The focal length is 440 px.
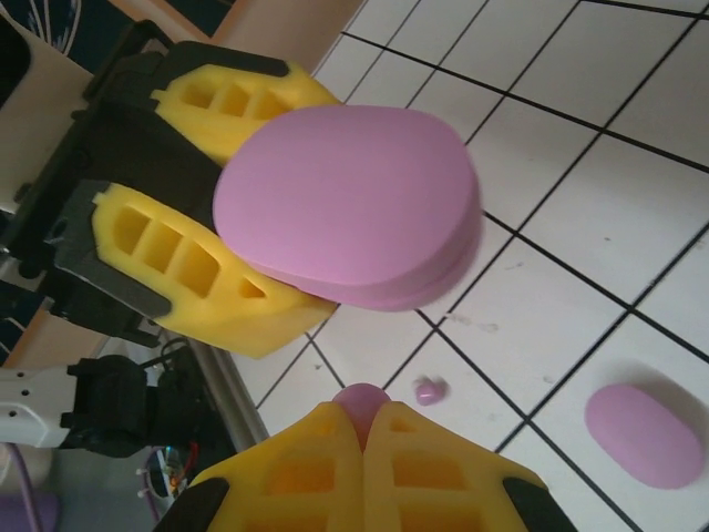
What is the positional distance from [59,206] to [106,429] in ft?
1.16

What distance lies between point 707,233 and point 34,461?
90.0 cm

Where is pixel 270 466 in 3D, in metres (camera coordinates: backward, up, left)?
(-0.068, -0.031, 0.013)

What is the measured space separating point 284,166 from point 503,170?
32.3 cm

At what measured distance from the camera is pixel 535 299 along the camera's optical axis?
32.2 cm

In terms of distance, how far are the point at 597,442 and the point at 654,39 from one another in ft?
0.98

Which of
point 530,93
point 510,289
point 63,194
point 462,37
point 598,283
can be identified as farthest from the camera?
point 462,37

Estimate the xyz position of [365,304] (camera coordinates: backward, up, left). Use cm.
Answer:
(-9.0, -0.7, -0.2)

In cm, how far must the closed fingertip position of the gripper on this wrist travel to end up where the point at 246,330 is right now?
3.6

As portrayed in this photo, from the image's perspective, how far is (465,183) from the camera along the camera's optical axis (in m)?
0.08

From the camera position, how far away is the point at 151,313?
101 mm

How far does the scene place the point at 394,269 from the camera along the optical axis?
3.00 inches

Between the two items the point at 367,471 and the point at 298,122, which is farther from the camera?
the point at 298,122

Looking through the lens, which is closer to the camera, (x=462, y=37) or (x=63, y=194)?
(x=63, y=194)

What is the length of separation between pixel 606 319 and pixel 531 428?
0.291 feet

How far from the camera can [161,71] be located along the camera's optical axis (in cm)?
12.5

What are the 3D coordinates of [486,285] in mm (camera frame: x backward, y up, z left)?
(-350, -12, -106)

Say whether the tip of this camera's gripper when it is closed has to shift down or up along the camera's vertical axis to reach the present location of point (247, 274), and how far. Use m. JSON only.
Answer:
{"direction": "up", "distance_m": 0.034}

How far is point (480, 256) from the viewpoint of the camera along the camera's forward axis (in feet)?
1.19

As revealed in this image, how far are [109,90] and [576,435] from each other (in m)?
0.31

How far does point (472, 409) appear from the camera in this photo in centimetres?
32.5

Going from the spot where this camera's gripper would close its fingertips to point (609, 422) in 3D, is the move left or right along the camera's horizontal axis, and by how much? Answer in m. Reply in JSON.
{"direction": "right", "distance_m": 0.146}

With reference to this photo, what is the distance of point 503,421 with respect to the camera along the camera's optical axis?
308mm

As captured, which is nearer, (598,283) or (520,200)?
(598,283)

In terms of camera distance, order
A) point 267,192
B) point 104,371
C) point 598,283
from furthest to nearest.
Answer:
point 104,371 > point 598,283 > point 267,192

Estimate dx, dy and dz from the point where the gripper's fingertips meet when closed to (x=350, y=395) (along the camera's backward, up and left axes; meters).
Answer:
(0.000, 0.008, 0.003)

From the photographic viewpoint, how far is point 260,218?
9.0 cm
